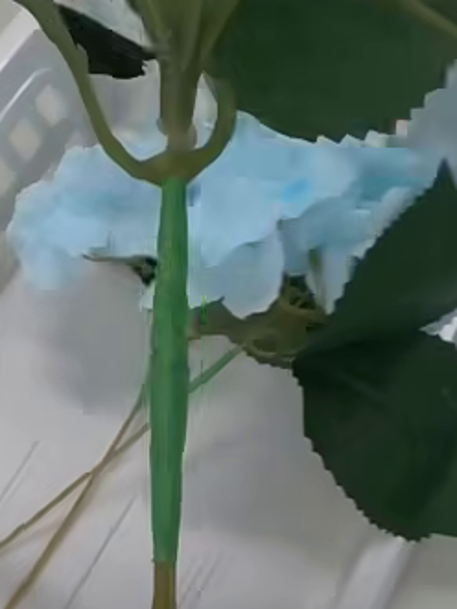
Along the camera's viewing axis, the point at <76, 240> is 32.7 centimetres out.
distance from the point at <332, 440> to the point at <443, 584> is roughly 9.1 centimetres
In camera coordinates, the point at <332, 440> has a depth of 31.5 centimetres.
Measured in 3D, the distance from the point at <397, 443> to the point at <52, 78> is 25.7 centimetres.
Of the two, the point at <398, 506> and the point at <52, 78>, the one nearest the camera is the point at <398, 506>.
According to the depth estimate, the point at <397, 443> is 31.9 centimetres from the camera.
